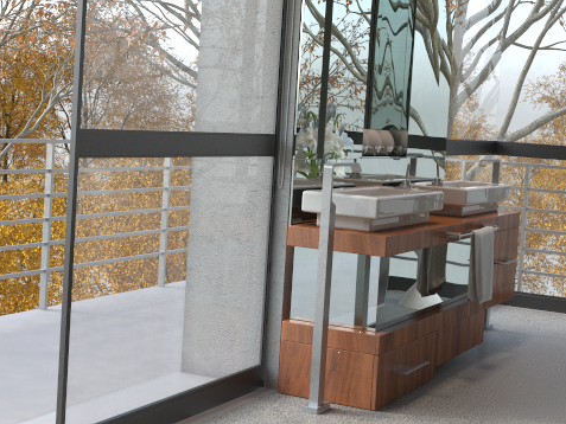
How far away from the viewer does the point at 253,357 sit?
665 cm

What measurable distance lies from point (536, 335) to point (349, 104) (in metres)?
2.01

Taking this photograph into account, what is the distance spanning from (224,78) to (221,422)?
331 centimetres

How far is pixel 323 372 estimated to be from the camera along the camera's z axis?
4.22m

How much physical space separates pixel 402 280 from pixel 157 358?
2.81 m

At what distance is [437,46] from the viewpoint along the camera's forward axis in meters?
5.66

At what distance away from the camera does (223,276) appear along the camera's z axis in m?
6.54

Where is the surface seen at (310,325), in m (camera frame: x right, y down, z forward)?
(0.12, 0.47, 4.38)

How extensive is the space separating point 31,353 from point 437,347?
6.09ft

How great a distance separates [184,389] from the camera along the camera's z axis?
6534mm

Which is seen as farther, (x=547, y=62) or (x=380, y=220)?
(x=547, y=62)

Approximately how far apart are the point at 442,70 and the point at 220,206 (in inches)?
68.9

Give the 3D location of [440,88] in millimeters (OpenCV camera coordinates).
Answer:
(883, -694, 5819)

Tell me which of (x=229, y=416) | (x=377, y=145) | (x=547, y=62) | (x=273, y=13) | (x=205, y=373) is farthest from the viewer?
(x=547, y=62)

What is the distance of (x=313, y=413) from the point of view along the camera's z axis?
13.7ft

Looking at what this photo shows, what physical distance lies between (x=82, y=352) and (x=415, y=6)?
324 cm

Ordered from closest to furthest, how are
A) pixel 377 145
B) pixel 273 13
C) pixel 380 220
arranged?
pixel 380 220, pixel 377 145, pixel 273 13

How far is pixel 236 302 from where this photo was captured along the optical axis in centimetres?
662

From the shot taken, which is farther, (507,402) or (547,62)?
(547,62)

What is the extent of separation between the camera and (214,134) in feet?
13.2

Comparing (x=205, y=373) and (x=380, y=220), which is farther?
(x=205, y=373)

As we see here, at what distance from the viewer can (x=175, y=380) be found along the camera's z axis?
21.8 ft

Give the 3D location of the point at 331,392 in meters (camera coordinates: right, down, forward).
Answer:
(0.20, 0.74, 4.34)
